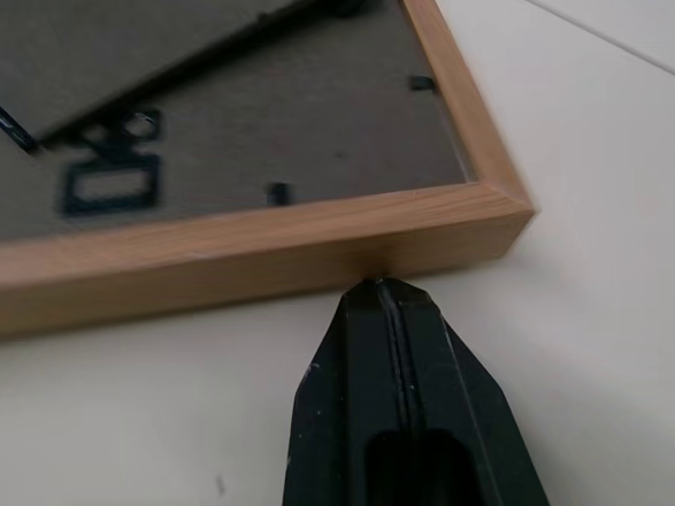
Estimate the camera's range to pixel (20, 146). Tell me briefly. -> Maybe 102 mm.
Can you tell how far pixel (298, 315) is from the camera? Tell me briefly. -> 96 mm, roughly.
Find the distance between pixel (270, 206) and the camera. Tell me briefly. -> About 95 mm.
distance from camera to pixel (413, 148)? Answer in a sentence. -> I'd say 102 mm.
